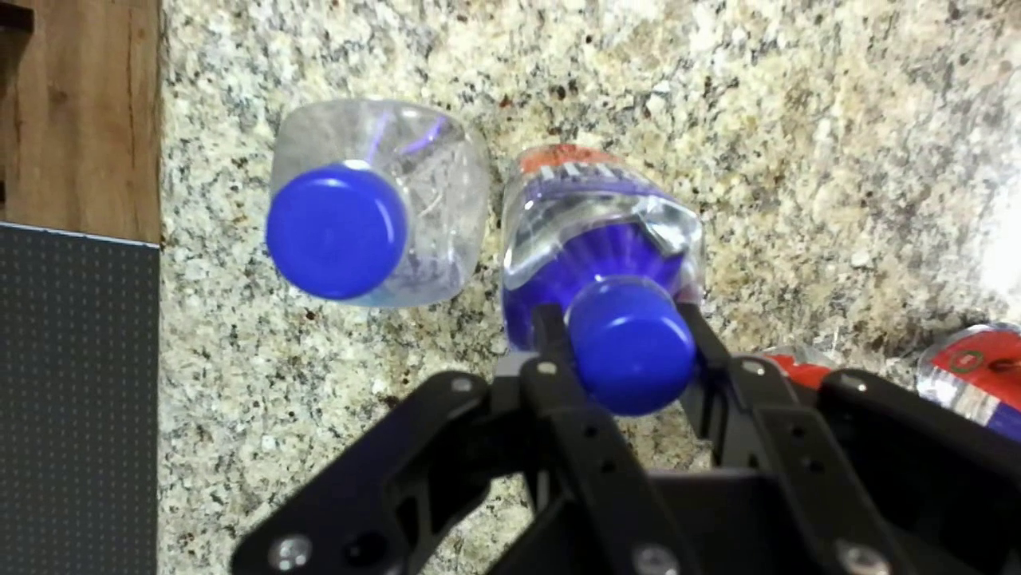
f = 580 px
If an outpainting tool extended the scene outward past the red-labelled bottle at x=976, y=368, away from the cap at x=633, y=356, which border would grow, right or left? right
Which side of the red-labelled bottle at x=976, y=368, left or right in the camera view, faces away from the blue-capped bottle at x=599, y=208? right
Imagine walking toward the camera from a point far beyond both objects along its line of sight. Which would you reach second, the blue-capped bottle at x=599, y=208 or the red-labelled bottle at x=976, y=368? the blue-capped bottle
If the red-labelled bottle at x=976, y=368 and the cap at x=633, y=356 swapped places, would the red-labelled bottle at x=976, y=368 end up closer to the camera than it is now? yes
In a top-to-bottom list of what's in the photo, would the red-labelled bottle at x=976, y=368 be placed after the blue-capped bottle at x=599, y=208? yes
